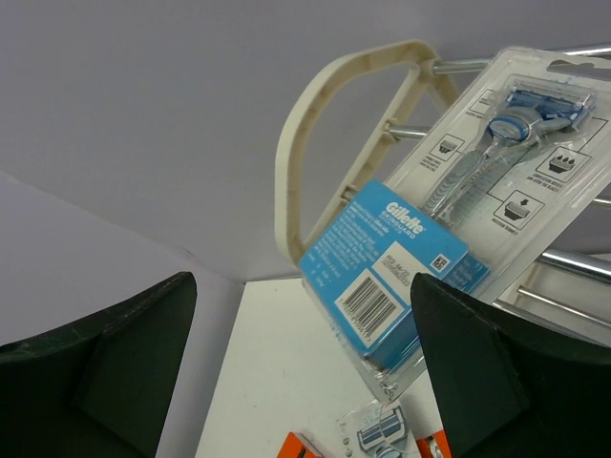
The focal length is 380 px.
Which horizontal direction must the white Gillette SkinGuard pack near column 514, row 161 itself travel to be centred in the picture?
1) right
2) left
2) left
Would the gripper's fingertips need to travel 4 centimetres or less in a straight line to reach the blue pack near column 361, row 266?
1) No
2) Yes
1) No
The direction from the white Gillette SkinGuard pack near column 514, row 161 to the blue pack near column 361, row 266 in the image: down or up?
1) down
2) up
1) down
